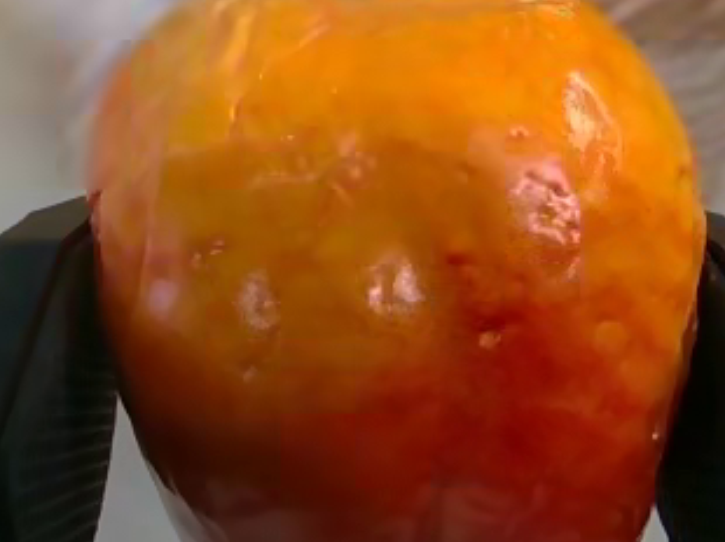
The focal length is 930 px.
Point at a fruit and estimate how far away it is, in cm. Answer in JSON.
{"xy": [398, 209], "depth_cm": 6.6}
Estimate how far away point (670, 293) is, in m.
0.07
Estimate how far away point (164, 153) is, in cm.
7.2
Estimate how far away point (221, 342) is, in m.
0.07
